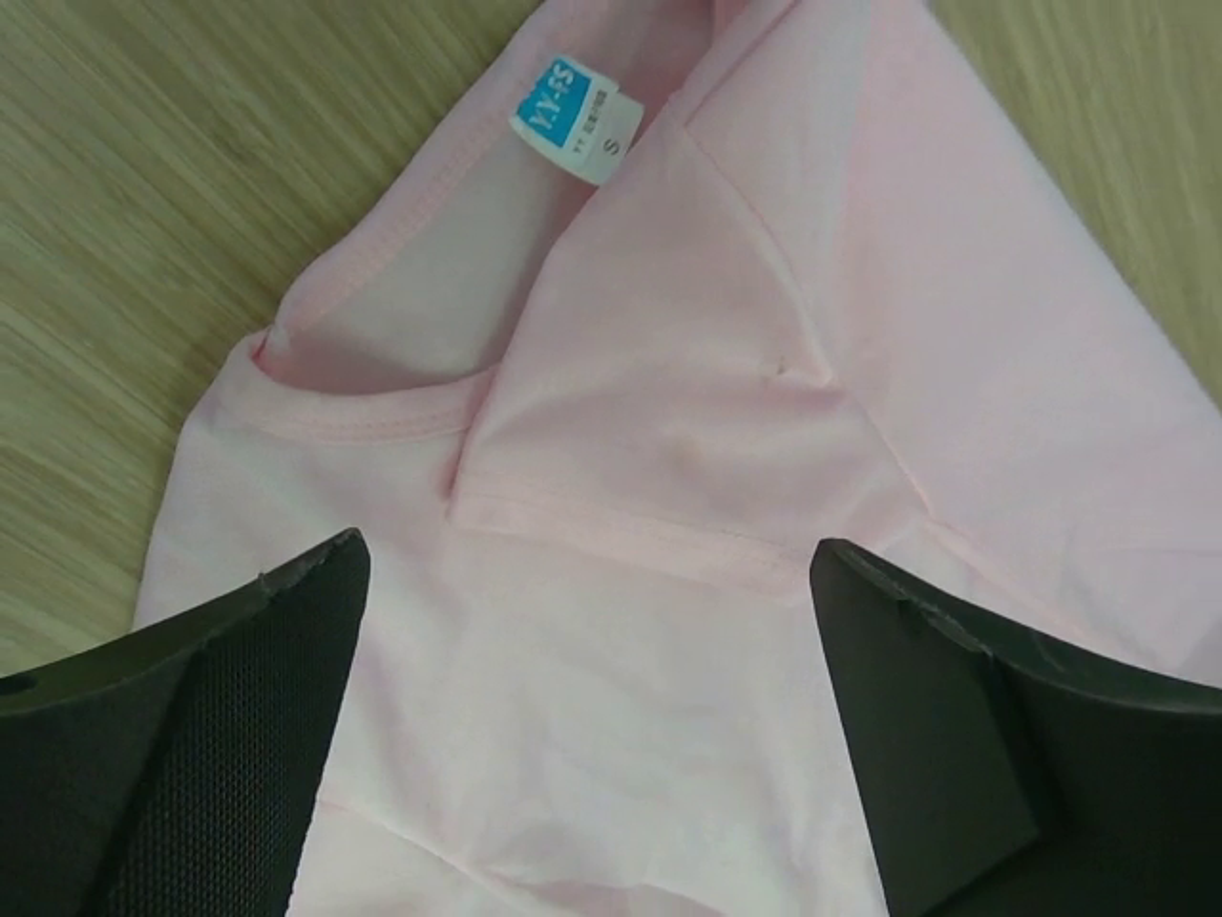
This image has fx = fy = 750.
Prompt: For my lab report, what is the width of the small blue label near (554, 104)? In m, please.
Response: Roughly 0.012 metres

Prompt: Need the small blue label near (554, 104)'s length. In m, please.
Response: Roughly 0.019 metres

Prompt: Of the pink cloth near (592, 415) and the small blue label near (554, 104), which has the smaller depth?
Response: The small blue label

